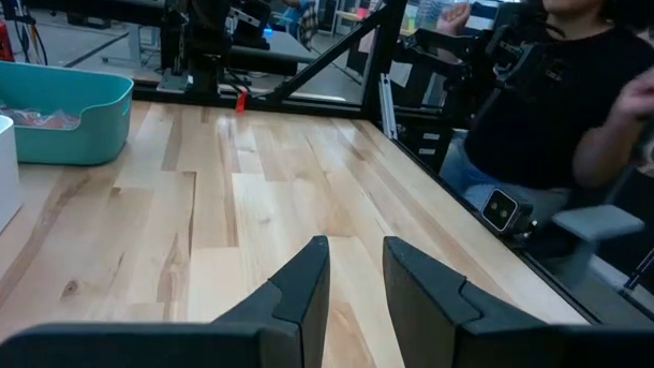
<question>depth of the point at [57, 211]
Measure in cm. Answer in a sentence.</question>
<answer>In camera coordinates, the point at [57, 211] has a depth of 33.2 cm.</answer>
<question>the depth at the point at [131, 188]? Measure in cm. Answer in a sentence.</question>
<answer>The estimated depth of the point at [131, 188] from the camera is 39.0 cm.</answer>
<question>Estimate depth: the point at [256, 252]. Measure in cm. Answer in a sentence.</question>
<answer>The estimated depth of the point at [256, 252] from the camera is 33.4 cm.</answer>
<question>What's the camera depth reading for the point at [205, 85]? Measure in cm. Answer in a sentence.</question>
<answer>The point at [205, 85] lies at roughly 67.3 cm from the camera.</answer>
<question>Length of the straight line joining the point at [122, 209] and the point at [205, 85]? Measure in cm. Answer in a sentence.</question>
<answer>The distance from the point at [122, 209] to the point at [205, 85] is 38.8 cm.</answer>
